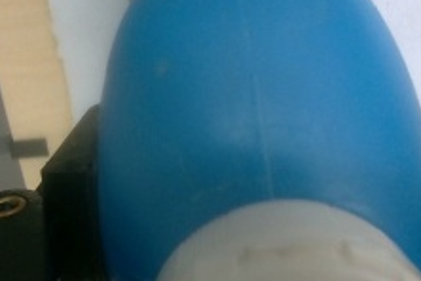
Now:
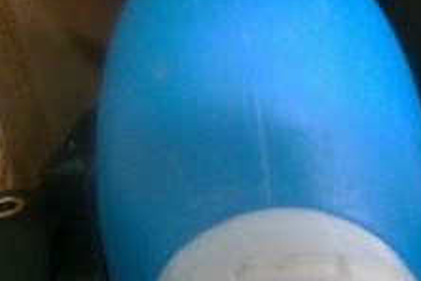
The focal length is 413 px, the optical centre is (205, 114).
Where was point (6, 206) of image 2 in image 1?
on the gripper
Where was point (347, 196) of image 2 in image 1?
moved
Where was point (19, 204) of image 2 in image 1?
on the gripper
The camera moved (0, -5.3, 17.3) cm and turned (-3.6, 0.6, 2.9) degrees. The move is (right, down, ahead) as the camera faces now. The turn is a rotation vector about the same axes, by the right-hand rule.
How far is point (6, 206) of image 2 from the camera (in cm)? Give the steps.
Same point in image 1: it moves with the camera, so can't triangulate
Depth by eye ≈ 7.2 cm
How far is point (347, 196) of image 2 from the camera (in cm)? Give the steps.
Same point in image 1: it moved, so can't triangulate
Depth by eye ≈ 6.7 cm
